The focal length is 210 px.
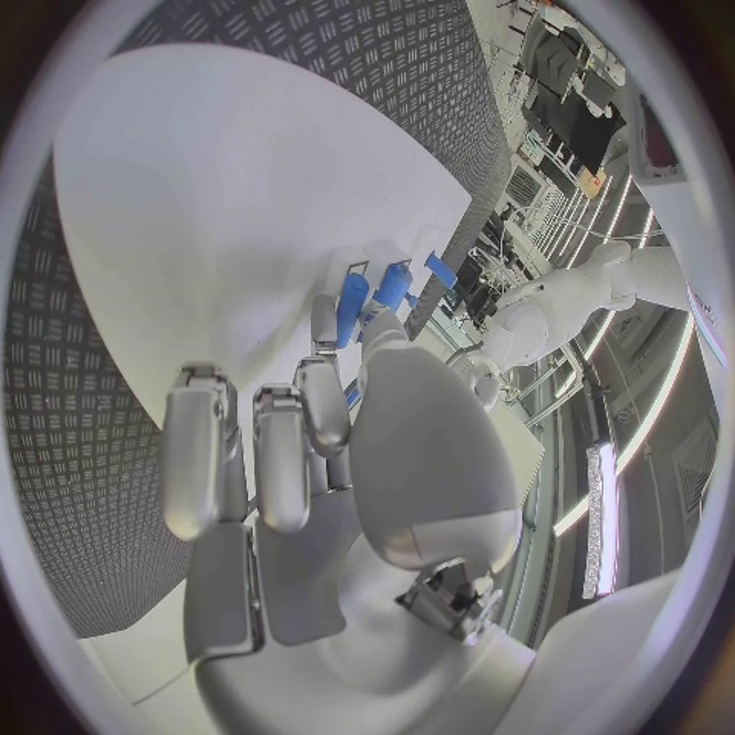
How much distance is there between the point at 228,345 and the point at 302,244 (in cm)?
5.4

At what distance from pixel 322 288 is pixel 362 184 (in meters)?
0.056

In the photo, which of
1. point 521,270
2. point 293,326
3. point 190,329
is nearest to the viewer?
point 190,329

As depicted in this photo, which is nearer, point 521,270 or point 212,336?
point 212,336

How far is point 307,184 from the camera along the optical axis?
72 mm

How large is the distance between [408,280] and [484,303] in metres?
1.751

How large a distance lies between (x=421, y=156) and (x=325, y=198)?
8.7 centimetres

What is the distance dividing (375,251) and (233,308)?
98mm

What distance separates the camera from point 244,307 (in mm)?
85

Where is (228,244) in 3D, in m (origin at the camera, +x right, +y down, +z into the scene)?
(-0.048, -0.036, 0.062)

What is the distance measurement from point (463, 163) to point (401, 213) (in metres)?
0.112

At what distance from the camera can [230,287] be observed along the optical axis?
7.3cm

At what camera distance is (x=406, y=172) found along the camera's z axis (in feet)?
0.372

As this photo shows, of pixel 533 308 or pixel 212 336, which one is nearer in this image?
pixel 212 336

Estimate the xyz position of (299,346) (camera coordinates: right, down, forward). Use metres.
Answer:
(-0.044, -0.011, 0.145)

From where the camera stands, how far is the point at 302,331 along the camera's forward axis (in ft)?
0.450

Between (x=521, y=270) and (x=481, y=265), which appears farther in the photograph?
(x=481, y=265)

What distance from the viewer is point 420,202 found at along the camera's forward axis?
0.151 meters

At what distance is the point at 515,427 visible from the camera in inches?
39.49

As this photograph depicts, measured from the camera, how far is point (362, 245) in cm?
13.0

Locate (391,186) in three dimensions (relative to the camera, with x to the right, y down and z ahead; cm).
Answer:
(2.0, -9.3, 11.2)

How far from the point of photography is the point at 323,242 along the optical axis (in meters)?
0.101

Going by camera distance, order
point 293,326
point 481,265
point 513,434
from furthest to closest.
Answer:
1. point 481,265
2. point 513,434
3. point 293,326
